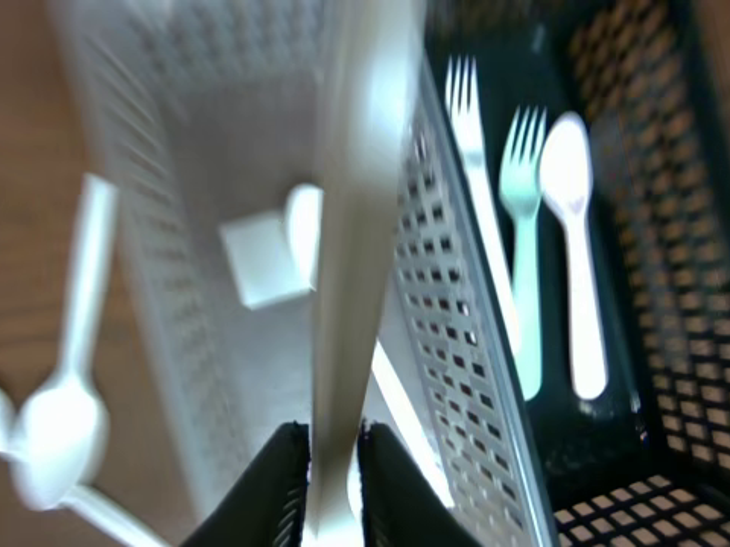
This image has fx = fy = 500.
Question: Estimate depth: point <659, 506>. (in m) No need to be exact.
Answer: Looks like 0.26 m.

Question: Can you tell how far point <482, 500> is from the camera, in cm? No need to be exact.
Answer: Somewhere near 24 cm.

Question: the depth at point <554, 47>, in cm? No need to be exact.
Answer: 29 cm from the camera.

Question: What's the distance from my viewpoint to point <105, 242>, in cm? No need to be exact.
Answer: About 25 cm.

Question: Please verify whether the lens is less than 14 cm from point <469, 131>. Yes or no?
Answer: No

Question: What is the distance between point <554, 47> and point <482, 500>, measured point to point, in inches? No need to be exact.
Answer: It's about 10 in.

